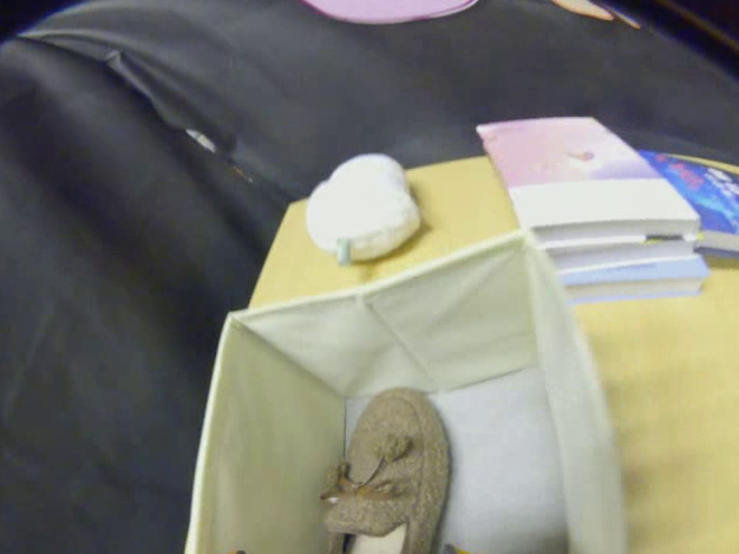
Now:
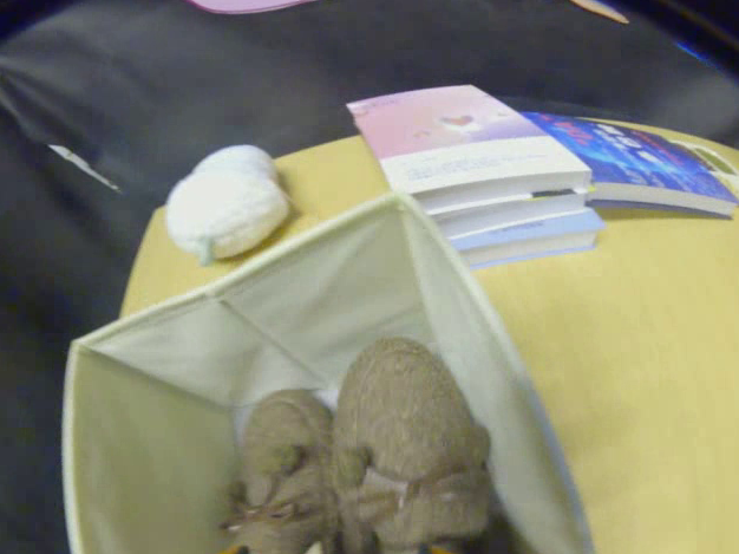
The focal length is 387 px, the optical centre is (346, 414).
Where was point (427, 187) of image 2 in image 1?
[550, 221]
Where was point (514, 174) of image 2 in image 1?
[630, 217]
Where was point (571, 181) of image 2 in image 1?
[682, 228]
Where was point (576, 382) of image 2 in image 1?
[660, 422]
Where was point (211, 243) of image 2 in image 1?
[348, 246]
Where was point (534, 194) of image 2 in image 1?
[647, 237]
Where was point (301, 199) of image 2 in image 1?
[432, 213]
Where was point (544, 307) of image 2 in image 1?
[644, 347]
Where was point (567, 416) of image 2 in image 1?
[645, 453]
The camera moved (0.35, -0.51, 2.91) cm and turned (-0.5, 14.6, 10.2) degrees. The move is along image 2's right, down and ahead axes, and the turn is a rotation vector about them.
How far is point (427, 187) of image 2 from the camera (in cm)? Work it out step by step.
Same point in image 1: (550, 221)
Lens distortion: too large to triangulate
Estimated depth ≈ 23.2 cm
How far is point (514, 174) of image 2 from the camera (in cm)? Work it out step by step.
Same point in image 1: (630, 217)
Lens distortion: too large to triangulate
Estimated depth ≈ 21.5 cm
